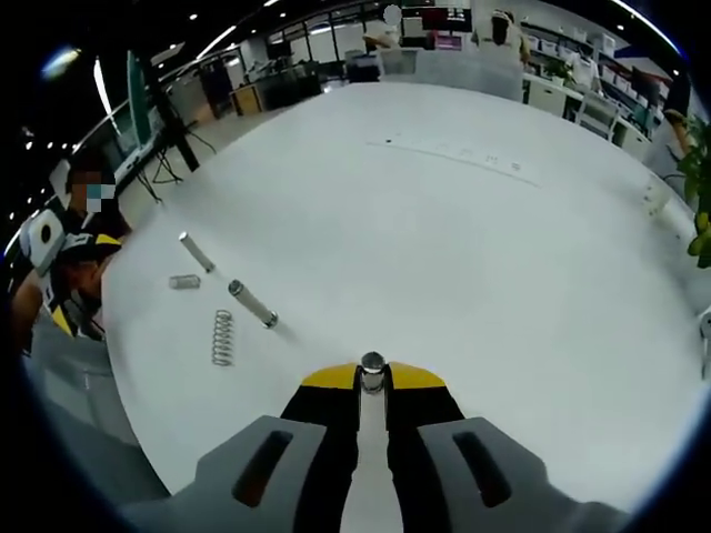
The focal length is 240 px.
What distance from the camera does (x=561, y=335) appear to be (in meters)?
0.142

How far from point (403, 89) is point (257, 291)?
2.724 feet

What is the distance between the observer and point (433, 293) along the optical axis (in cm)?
18.9

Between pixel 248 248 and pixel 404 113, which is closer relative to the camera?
pixel 248 248

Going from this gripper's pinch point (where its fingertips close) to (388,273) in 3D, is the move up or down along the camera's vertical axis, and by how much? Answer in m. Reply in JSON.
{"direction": "up", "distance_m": 0.051}

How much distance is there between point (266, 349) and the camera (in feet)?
0.576

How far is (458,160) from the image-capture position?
0.314 m

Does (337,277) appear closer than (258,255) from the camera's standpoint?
Yes

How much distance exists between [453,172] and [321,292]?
237 mm

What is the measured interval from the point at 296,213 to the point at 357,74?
4.926 meters

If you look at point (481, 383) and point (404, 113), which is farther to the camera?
point (404, 113)

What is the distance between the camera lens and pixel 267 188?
1.092 ft

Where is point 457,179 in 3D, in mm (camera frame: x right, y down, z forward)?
(123, -109, 284)

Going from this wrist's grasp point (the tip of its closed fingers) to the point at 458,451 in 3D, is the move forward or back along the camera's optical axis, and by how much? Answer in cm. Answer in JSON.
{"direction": "back", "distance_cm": 8.3}

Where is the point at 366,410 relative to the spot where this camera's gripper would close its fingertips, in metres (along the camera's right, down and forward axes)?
(-0.003, 0.041, 0.014)

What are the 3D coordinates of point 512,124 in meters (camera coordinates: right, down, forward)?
(0.357, -0.329, 0.416)

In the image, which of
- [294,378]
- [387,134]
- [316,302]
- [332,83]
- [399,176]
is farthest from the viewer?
[332,83]

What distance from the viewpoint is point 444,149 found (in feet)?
1.112

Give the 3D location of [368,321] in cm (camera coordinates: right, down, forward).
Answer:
(0.3, 4.8, 18.2)

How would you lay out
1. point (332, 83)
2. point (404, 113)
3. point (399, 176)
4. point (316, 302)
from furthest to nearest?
point (332, 83)
point (404, 113)
point (399, 176)
point (316, 302)

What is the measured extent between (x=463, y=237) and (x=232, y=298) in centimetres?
24.2

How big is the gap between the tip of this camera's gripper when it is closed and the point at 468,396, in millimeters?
76

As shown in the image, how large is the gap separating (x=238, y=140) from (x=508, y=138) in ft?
2.296

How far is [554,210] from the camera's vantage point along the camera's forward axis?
0.754ft

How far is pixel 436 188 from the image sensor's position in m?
0.275

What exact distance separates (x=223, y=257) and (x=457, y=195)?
29.3 centimetres

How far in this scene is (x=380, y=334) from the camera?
0.173 m
